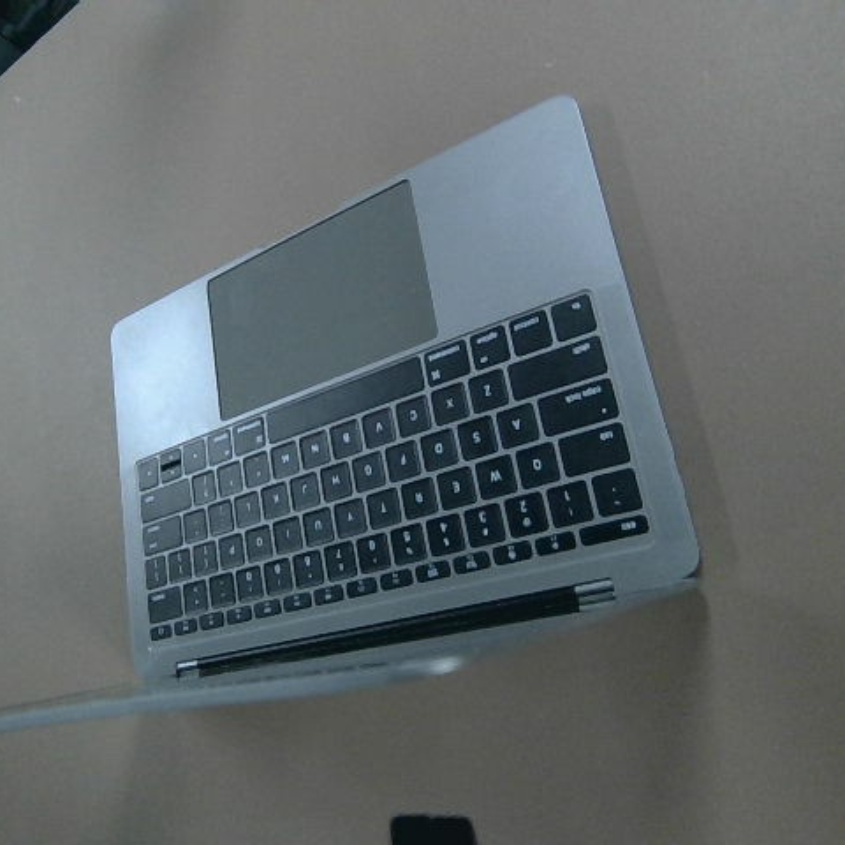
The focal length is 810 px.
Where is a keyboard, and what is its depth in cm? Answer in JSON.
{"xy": [470, 458], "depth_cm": 35.2}
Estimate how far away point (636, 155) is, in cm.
34.2
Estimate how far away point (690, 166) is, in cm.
32.9
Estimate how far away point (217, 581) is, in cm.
42.3
